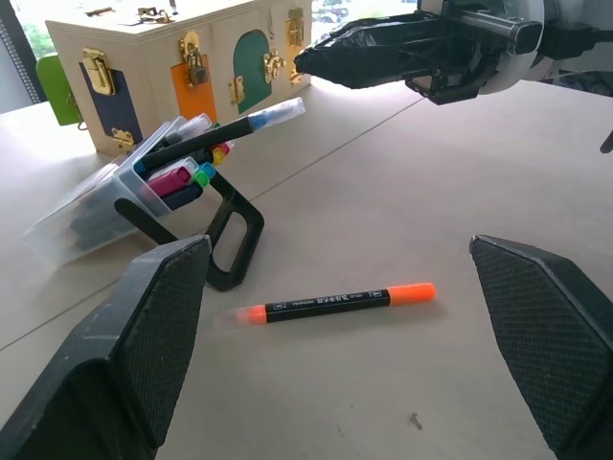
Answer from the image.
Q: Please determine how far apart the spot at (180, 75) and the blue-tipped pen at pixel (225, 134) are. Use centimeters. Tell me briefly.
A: Straight line: 15.4 centimetres.
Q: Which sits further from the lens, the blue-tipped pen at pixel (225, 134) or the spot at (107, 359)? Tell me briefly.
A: The blue-tipped pen at pixel (225, 134) sits farther back.
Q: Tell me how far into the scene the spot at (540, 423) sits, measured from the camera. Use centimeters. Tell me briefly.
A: That's 7.3 centimetres.
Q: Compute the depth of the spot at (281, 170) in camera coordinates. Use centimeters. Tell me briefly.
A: Looks like 37.7 centimetres.
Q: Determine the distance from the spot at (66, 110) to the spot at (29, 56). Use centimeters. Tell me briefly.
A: roughly 44.8 centimetres
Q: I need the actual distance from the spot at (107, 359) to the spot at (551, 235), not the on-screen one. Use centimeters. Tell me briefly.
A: Just about 32.3 centimetres.
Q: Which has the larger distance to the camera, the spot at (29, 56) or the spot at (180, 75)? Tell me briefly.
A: The spot at (29, 56) is farther.
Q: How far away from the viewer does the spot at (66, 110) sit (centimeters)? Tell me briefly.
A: I'd estimate 41.8 centimetres.
